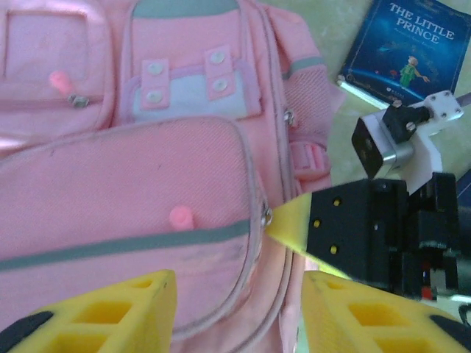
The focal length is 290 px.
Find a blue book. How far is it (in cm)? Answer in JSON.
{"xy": [406, 56], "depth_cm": 39.0}
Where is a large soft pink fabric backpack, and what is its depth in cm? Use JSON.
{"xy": [141, 193], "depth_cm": 21.3}
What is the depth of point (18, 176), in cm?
22.3
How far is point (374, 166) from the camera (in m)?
0.21
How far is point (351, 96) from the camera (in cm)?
37.1
